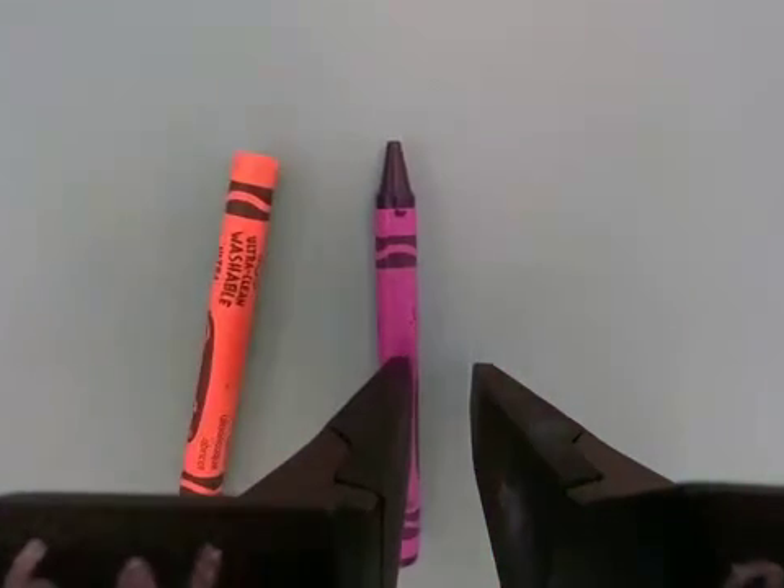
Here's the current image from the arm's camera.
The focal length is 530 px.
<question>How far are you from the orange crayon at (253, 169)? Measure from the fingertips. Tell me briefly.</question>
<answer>My estimate: 2 in.</answer>
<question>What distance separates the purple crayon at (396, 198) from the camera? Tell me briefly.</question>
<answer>Roughly 4 in.</answer>
